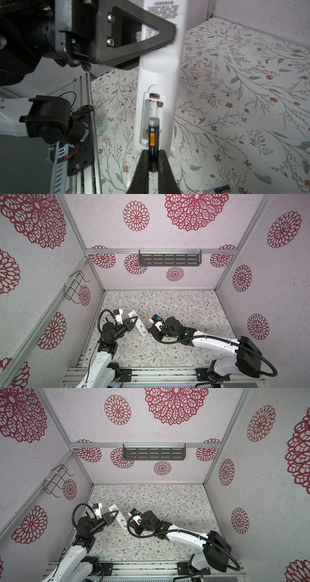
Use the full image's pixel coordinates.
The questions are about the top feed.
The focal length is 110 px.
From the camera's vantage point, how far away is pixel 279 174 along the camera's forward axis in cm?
20.4

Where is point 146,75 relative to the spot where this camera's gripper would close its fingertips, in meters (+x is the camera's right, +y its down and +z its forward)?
(-0.007, -0.071, 0.026)

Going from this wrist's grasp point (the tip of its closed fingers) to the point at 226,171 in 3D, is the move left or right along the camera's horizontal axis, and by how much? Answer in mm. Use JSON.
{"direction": "right", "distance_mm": 150}

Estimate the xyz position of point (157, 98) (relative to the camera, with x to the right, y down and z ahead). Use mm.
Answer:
(4, 4, 122)

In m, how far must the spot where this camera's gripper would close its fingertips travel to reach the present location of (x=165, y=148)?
0.034

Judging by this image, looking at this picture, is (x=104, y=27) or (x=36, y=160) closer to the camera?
(x=104, y=27)

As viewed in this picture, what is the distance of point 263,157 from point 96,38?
35.0cm

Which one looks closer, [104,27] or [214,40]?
[104,27]

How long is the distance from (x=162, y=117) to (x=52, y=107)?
0.272 meters

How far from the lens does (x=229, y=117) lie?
27.9 cm

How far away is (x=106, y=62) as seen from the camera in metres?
0.112

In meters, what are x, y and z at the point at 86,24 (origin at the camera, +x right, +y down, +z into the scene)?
(-0.065, -0.063, 0.103)

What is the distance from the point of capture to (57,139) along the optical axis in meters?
0.260

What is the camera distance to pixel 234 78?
0.339 m

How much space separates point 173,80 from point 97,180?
0.307m

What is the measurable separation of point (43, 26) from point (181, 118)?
1.006 feet

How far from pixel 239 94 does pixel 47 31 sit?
413 mm

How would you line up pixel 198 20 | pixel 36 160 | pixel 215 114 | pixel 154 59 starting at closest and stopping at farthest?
1. pixel 154 59
2. pixel 215 114
3. pixel 36 160
4. pixel 198 20

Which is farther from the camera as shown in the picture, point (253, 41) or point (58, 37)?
point (253, 41)

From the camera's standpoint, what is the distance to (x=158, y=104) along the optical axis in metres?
0.125

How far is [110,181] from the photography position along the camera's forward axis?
0.851ft

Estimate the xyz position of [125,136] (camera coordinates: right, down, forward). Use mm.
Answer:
(-84, 115, 314)

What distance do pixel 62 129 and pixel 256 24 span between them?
2.545 feet

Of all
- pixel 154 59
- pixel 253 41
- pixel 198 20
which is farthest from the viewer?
pixel 198 20

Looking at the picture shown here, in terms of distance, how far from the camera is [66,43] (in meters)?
0.098

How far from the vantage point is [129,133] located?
316mm

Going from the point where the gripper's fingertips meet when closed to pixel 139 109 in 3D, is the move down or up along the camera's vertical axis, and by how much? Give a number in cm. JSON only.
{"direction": "up", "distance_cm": 3.4}
